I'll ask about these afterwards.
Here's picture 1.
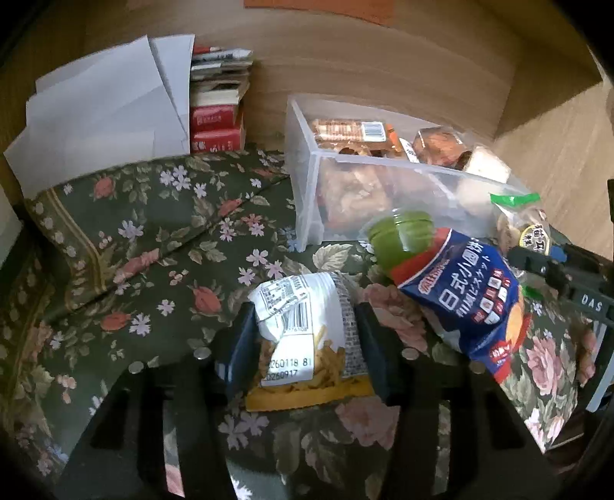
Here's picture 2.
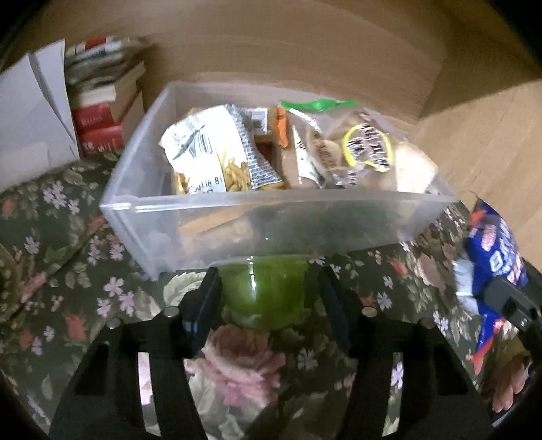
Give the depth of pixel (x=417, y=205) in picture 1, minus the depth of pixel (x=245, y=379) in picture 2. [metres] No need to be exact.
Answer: 0.07m
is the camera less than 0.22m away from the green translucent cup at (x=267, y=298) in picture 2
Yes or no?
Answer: yes
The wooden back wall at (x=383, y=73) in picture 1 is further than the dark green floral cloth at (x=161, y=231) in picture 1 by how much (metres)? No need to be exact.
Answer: about 0.11m
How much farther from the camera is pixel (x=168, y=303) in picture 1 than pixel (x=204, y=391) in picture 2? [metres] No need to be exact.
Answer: 0.04m
